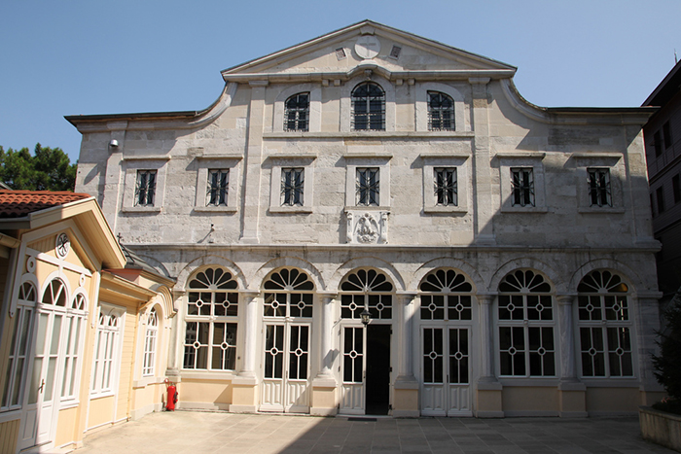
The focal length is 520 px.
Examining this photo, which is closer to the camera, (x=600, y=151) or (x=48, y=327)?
(x=48, y=327)

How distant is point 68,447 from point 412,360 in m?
8.07

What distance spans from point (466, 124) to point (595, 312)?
628 cm

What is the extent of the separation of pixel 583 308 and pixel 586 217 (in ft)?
8.22

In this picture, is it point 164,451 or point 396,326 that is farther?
point 396,326

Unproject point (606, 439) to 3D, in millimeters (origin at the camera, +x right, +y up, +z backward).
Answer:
(5452, -4366, -10695)

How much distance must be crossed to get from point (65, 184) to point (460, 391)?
82.8ft

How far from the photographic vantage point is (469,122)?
15203mm

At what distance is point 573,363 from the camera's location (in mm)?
13586

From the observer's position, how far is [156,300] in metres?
13.2

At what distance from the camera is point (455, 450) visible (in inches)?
389

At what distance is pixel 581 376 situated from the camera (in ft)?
44.8

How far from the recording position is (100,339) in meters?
10.7

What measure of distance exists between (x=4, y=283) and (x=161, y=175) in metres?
8.20

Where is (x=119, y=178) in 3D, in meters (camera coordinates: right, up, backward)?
(-6.51, 1.43, -15.35)

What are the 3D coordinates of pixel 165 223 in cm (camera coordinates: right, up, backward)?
(-500, 11, -1494)

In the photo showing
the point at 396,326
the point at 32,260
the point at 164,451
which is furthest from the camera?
the point at 396,326

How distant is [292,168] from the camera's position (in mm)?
15047

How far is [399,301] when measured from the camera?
46.1 ft

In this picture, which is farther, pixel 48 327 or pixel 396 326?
pixel 396 326

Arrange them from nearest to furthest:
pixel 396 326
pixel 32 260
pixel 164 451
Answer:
1. pixel 32 260
2. pixel 164 451
3. pixel 396 326

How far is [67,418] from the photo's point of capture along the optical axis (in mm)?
9148

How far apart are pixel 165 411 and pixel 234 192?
241 inches
